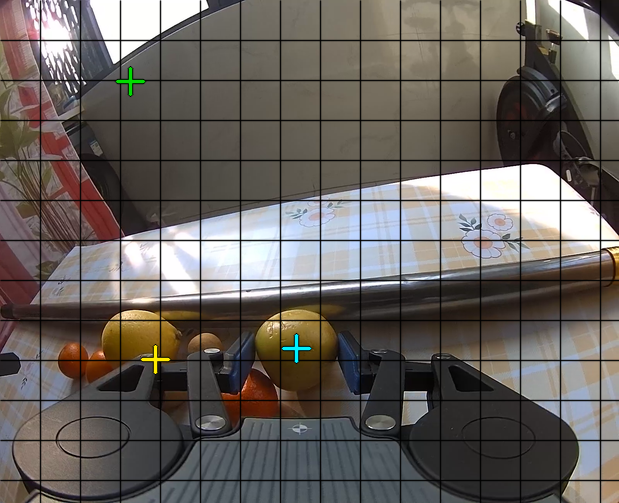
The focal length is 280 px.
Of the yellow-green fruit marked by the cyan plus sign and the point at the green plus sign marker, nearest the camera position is the yellow-green fruit marked by the cyan plus sign.
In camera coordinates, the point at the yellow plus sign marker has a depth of 84mm.
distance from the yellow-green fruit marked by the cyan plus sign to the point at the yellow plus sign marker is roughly 61mm
